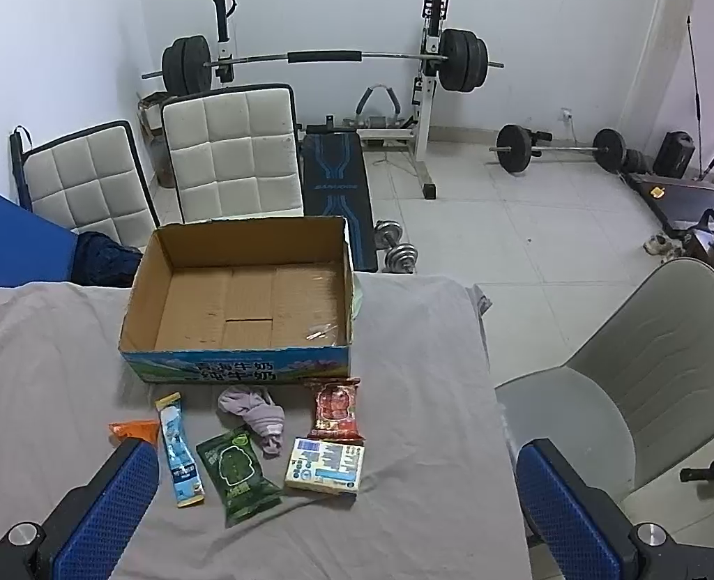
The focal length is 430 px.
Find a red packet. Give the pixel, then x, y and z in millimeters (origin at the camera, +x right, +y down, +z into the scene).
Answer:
[335, 408], at (-34, 193, 682)

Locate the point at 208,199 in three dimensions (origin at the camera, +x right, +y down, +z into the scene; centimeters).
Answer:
(-46.4, -29.0, 126.8)

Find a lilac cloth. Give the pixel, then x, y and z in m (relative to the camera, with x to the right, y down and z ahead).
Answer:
[259,413], at (-0.158, 0.199, 0.662)

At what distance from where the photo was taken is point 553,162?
97.77 inches

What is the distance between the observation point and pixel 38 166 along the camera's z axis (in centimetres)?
94.6

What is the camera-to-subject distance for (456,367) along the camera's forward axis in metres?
0.76

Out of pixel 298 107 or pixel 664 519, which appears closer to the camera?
pixel 664 519

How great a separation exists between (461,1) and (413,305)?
183.1cm

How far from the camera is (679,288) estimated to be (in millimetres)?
750

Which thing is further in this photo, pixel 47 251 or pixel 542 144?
pixel 542 144

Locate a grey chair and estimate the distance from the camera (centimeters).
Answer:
[641, 395], 86.2 centimeters

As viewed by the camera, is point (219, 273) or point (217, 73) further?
point (217, 73)

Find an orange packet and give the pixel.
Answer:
(135,426)

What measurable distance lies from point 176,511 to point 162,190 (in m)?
2.01

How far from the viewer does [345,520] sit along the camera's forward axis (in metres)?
0.59

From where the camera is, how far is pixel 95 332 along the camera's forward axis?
758mm

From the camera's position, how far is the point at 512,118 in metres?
2.38

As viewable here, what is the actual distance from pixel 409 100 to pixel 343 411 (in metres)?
2.00

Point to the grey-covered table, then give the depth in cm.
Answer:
(341, 555), 55.3 cm

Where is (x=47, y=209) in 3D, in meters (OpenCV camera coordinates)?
(-0.920, -0.256, 1.019)

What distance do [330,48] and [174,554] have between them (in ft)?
7.20

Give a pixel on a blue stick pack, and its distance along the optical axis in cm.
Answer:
(180, 451), 62.4 cm

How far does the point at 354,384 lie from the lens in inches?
27.75
